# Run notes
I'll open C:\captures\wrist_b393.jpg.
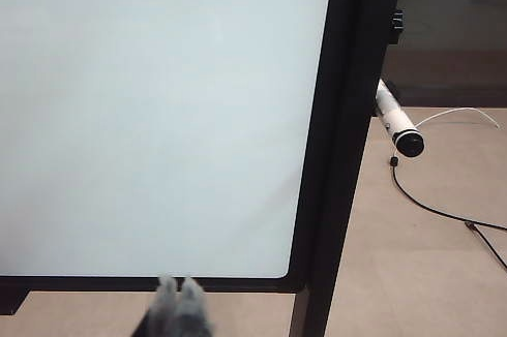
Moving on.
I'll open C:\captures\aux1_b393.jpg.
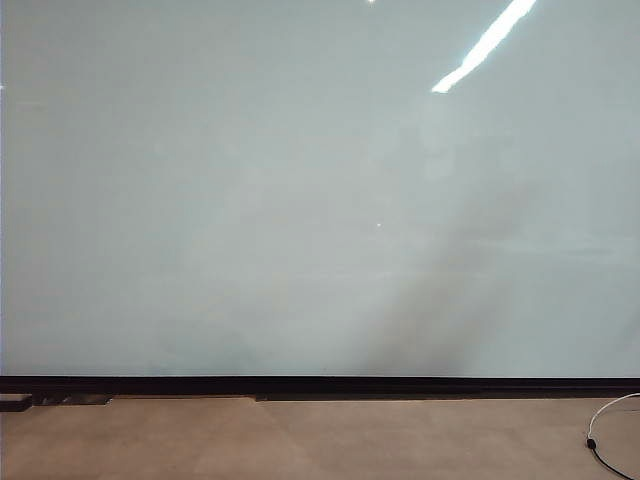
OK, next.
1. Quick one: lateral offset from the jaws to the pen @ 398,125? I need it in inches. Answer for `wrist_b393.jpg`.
right 4.4 inches
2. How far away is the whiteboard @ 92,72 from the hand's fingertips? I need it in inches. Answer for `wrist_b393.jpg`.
9.4 inches
